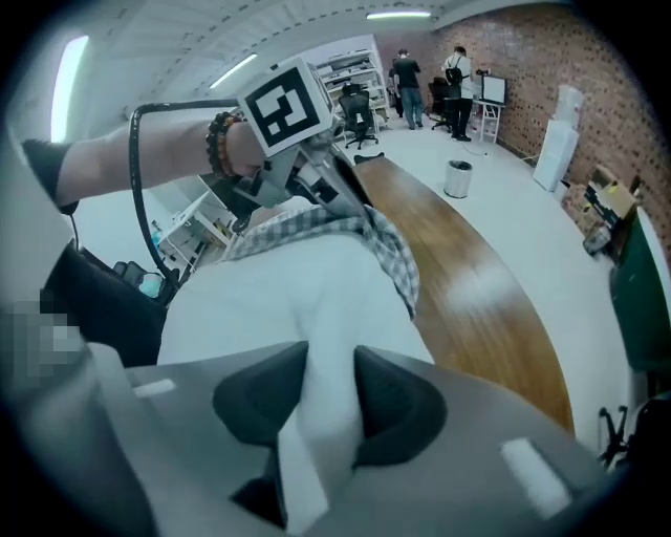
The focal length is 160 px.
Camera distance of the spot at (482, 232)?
39.4 in

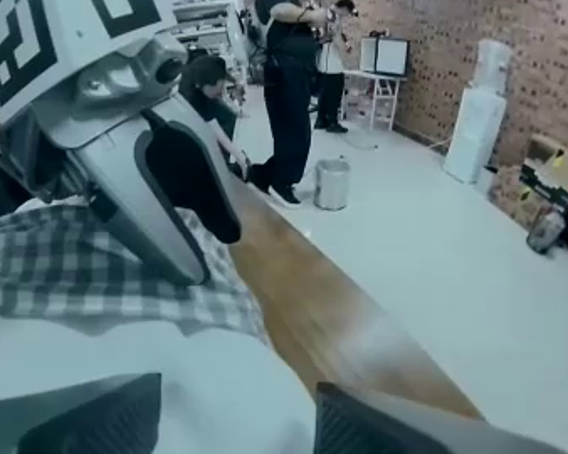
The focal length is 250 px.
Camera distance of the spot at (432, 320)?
44.7 in

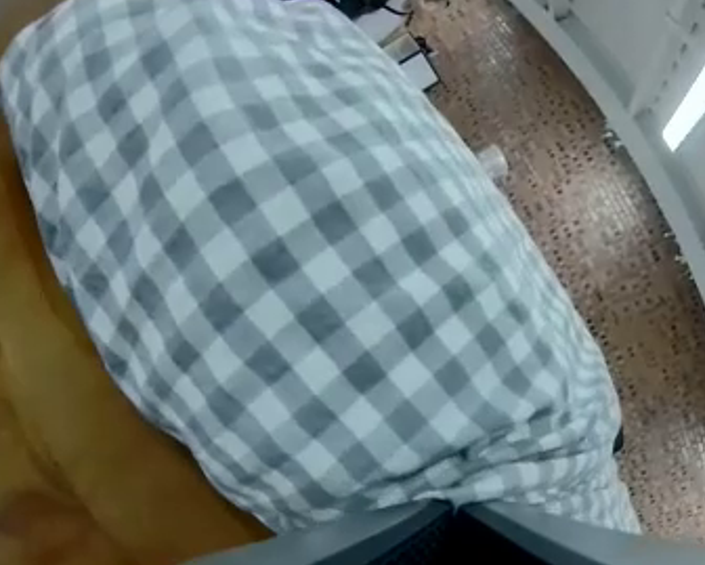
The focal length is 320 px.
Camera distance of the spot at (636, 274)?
84.9 in

